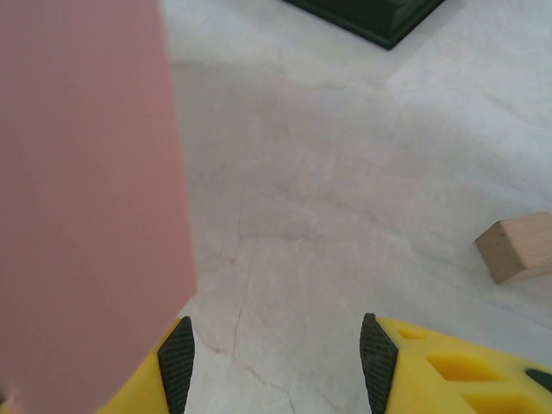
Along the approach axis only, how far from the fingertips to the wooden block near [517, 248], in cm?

8.7 cm

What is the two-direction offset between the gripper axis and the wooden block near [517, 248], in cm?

13.2 cm to the right, 2.8 cm down

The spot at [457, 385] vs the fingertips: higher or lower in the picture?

lower

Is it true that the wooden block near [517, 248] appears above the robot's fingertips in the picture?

yes

